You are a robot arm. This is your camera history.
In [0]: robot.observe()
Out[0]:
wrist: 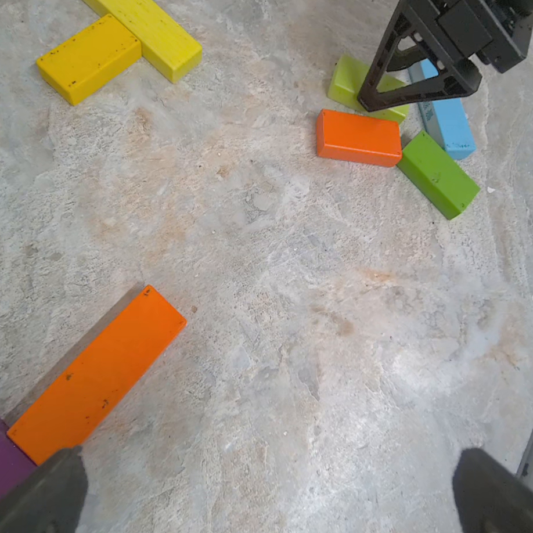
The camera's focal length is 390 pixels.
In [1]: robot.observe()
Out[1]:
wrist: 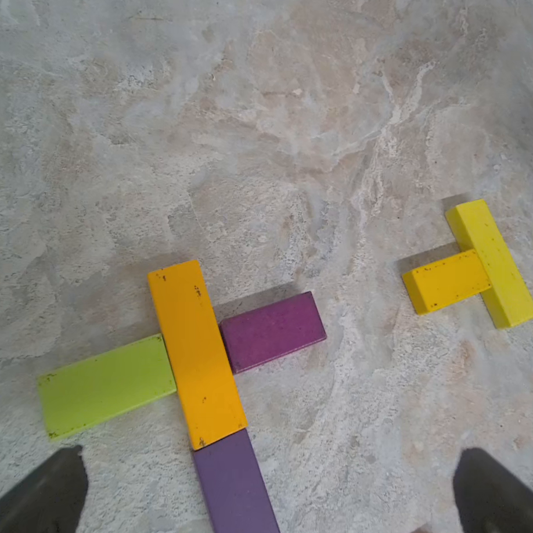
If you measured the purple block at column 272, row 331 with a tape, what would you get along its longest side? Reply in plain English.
Judging from the image, the purple block at column 272, row 331 is about 5.8 cm long.
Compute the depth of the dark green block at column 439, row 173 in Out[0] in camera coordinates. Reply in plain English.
The dark green block at column 439, row 173 in Out[0] appears at a camera distance of 27.9 cm.
